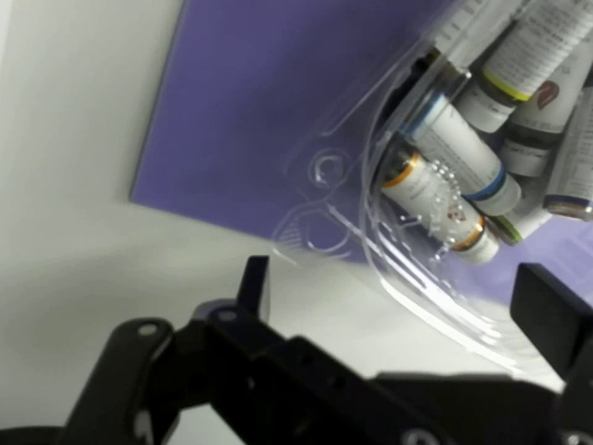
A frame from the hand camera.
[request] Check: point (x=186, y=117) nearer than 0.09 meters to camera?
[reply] No
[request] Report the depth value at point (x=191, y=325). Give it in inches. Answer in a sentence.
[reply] Measured from the camera, point (x=191, y=325) is 4.8 inches away.
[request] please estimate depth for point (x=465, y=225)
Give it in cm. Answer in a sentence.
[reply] Looking through the camera, point (x=465, y=225) is about 21.7 centimeters away.
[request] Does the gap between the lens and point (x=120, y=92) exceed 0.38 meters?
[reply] No
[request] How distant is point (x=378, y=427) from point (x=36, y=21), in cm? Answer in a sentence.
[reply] distance from point (x=36, y=21) to point (x=378, y=427) is roughly 18.9 centimeters
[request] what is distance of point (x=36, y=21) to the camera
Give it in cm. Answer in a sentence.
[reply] Looking through the camera, point (x=36, y=21) is about 17.7 centimeters away.
